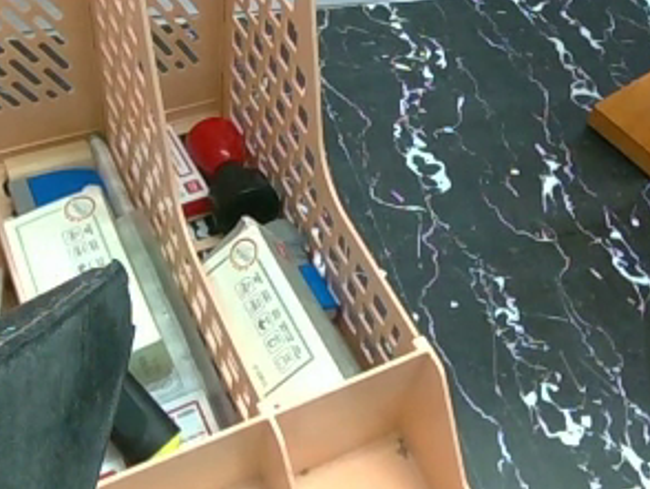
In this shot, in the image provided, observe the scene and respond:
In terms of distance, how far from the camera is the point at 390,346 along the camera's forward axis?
1.469 feet

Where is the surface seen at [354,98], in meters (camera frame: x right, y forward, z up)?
(0.023, 0.637, 0.108)

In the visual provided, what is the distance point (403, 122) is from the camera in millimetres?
625

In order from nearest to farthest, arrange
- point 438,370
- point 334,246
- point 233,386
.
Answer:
point 438,370 → point 233,386 → point 334,246

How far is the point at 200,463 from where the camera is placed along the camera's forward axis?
0.39 metres

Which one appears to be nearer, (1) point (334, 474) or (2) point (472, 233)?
(1) point (334, 474)

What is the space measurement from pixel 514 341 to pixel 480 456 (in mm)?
79

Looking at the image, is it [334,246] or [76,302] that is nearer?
[76,302]

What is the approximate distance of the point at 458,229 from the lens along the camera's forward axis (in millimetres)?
572

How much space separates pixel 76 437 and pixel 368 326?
1.139 feet

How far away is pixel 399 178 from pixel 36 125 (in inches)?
9.25

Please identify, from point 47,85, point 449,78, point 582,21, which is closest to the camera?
point 47,85

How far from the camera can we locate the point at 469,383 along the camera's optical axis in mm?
505

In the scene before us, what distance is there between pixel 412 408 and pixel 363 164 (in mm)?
205

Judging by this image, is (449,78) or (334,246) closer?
(334,246)

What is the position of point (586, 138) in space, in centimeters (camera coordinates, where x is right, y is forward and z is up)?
(19.7, 63.5, 8.0)

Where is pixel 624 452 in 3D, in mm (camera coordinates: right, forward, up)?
(170, 487, -118)

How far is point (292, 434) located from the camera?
416 millimetres

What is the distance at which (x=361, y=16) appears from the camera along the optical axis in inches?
27.31

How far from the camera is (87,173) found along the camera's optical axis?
54.5 cm

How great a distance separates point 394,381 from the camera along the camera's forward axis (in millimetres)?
419

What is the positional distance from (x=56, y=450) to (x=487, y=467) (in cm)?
38.6
